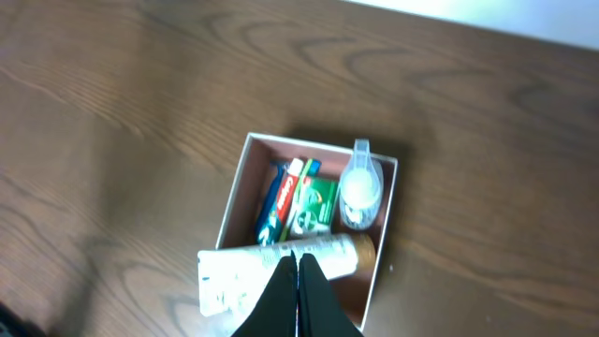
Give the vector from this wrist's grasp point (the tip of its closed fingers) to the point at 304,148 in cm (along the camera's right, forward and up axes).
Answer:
(1.0, 29.9, 5.9)

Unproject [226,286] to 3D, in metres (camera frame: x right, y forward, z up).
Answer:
(-0.079, 0.337, -0.133)

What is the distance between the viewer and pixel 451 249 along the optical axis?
1.296ft

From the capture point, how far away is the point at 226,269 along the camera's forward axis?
0.346 meters

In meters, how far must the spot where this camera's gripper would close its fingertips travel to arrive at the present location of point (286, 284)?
0.023

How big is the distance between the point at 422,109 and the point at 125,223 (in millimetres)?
522

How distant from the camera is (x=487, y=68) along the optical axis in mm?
432

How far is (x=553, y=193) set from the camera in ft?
1.247

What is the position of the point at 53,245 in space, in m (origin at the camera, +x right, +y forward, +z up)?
(-0.449, 0.556, -0.146)

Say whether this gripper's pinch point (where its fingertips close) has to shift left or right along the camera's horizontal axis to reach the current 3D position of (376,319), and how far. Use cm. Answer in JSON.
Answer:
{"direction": "right", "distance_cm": 10.6}

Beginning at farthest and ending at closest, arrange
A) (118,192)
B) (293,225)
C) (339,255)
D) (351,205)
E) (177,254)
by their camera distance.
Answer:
(118,192) > (177,254) > (293,225) > (339,255) > (351,205)

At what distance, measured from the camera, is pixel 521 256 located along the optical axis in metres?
0.374

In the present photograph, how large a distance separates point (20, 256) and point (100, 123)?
0.957ft

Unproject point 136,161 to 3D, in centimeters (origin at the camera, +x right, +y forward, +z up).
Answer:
(-29.2, 54.9, 1.0)

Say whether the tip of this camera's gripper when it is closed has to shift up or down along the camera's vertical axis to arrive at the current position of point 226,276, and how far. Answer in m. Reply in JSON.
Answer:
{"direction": "down", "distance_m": 0.089}

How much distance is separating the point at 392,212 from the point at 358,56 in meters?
0.251

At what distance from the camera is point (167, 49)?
1.928 feet

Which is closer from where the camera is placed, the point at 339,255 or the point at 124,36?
the point at 339,255

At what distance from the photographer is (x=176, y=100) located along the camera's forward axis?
0.556 meters

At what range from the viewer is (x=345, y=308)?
407 mm

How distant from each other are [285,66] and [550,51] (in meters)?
0.382

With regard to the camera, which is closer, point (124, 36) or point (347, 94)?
point (347, 94)

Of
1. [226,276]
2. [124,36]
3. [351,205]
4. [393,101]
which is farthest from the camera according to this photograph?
[124,36]

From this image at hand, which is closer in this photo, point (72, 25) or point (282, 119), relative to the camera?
point (282, 119)

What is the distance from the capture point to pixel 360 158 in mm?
284

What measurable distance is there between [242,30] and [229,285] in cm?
43.7

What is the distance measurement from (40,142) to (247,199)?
50.5 cm
